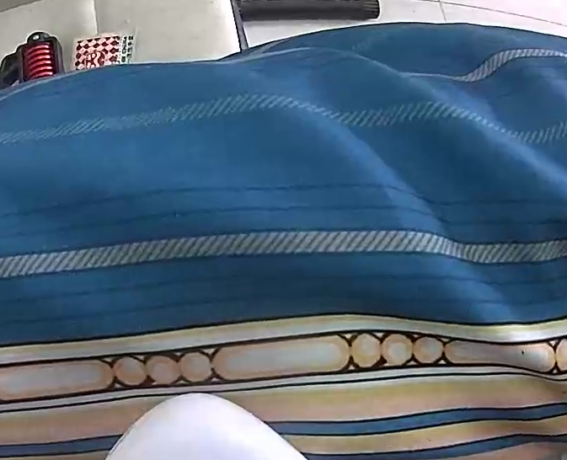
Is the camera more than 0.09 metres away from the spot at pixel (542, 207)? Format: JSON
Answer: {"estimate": true}
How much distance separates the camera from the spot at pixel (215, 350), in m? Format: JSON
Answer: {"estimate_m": 0.109}
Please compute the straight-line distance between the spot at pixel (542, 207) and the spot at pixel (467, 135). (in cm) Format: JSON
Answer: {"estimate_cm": 2.5}
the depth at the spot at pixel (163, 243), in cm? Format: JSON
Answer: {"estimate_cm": 11.0}
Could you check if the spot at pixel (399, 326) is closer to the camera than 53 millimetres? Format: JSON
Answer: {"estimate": false}
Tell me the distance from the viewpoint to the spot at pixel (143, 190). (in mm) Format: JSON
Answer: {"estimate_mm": 111}
